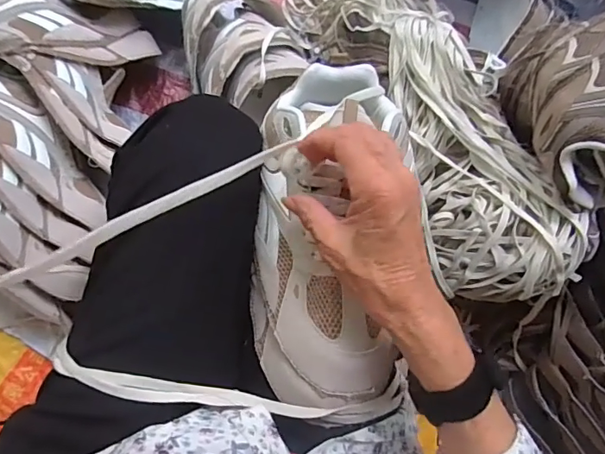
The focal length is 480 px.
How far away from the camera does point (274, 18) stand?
0.789m

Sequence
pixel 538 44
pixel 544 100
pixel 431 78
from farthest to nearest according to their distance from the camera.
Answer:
pixel 538 44 > pixel 431 78 > pixel 544 100

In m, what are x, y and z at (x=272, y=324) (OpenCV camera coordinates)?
(-0.025, 0.080, 0.390)

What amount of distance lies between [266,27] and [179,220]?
1.386ft

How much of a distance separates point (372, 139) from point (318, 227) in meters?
0.068

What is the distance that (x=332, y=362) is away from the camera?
1.151 feet

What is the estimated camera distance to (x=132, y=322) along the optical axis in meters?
0.371

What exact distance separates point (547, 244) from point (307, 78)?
32.5 centimetres

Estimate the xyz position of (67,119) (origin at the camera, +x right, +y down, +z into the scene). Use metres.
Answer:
(-0.310, -0.142, 0.637)

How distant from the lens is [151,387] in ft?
1.151

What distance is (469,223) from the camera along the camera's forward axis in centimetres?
57.7

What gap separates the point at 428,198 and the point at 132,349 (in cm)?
41.7

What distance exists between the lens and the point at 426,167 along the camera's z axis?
24.84 inches

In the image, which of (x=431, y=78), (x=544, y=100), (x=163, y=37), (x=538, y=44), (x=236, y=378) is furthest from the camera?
(x=163, y=37)

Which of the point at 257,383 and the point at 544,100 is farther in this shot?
the point at 544,100

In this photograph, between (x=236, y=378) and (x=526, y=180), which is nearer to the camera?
(x=236, y=378)

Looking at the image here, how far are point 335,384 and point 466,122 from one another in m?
0.402

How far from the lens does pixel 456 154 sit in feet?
2.083

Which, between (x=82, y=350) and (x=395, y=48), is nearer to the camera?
(x=82, y=350)

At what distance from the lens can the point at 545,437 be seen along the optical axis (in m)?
0.712

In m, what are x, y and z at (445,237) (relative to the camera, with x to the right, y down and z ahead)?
(0.180, 0.014, 0.600)

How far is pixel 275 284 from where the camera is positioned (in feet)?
1.289
